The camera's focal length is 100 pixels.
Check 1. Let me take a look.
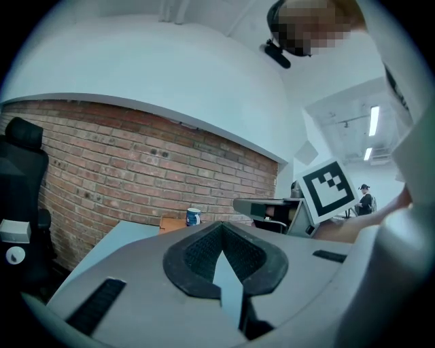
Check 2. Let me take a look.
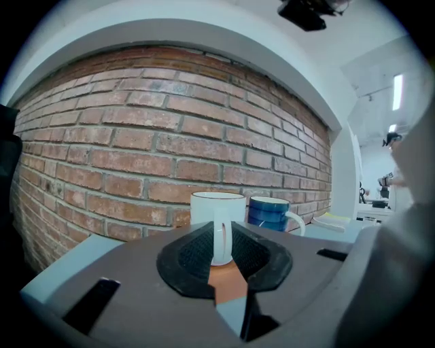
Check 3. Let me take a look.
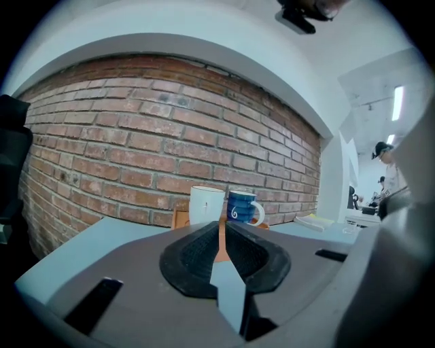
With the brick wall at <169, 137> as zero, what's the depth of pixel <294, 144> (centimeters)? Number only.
20.7

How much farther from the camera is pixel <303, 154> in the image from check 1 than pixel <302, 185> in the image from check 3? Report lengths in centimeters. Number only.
35.3

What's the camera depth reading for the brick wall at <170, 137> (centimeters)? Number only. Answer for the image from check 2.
22.9

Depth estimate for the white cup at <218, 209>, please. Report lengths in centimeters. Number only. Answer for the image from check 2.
10.9

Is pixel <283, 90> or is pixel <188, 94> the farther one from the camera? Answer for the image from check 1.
pixel <283, 90>

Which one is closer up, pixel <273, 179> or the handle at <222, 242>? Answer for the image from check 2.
handle at <222, 242>

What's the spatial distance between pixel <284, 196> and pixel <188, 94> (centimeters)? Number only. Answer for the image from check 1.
113.8

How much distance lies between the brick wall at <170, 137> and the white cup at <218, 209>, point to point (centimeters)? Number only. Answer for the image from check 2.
21.1

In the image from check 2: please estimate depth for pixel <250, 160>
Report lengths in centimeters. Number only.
29.6

